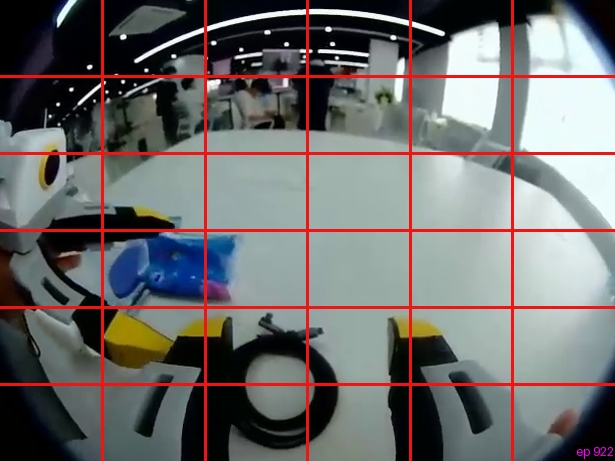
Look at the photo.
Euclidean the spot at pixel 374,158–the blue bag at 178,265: 25 in
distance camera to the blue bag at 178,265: 9 in
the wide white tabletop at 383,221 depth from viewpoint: 14 in
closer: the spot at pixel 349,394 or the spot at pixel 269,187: The spot at pixel 349,394
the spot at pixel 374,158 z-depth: 26 in
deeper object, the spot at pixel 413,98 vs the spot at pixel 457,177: The spot at pixel 413,98
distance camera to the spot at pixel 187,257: 9 in
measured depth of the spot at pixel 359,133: 106 in
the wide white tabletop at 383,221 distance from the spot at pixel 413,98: 235 in
